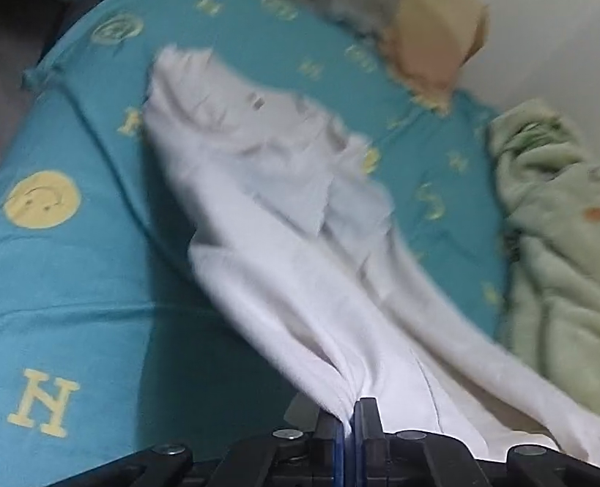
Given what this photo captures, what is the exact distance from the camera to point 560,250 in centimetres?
82.3

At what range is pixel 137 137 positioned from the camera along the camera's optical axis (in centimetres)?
58.4

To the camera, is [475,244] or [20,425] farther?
[475,244]

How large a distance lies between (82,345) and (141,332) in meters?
0.053

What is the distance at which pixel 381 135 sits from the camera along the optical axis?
95.0 cm

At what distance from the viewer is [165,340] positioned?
1.454 ft

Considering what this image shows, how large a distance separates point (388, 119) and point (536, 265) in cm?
39.3

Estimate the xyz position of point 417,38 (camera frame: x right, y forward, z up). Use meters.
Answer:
(0.270, 1.219, 0.493)

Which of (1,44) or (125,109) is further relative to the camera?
(1,44)

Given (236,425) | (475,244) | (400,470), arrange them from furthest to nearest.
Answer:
(475,244) > (236,425) > (400,470)

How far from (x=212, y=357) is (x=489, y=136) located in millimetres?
1020

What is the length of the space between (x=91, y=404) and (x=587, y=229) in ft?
2.555

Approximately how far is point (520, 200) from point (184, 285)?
2.565ft

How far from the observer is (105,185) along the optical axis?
0.521 metres

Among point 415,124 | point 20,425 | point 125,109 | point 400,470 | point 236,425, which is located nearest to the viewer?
point 400,470

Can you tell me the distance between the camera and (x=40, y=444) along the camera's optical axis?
0.336 meters

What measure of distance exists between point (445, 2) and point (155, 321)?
3.715 feet

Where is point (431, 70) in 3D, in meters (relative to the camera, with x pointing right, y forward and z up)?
(0.311, 1.258, 0.425)

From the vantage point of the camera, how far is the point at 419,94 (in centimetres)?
121.3

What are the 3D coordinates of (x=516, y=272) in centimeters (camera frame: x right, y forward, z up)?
(36.1, 86.6, -4.6)

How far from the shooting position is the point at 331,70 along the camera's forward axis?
0.994 metres

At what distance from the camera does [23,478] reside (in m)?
0.314

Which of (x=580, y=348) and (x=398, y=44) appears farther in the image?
(x=398, y=44)
